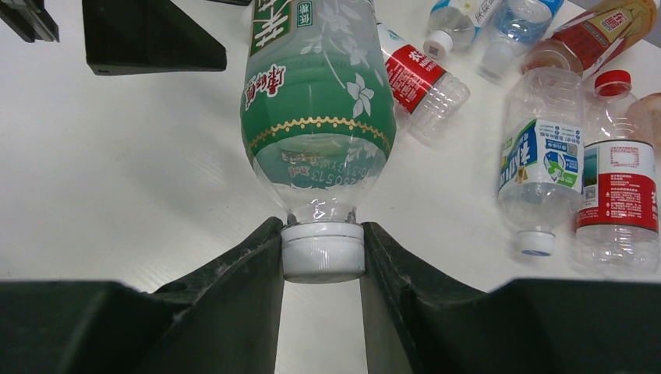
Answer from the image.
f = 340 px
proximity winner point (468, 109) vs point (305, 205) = point (305, 205)
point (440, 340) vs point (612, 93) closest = point (440, 340)
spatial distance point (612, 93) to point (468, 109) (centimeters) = 16.2
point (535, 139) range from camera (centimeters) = 33.0
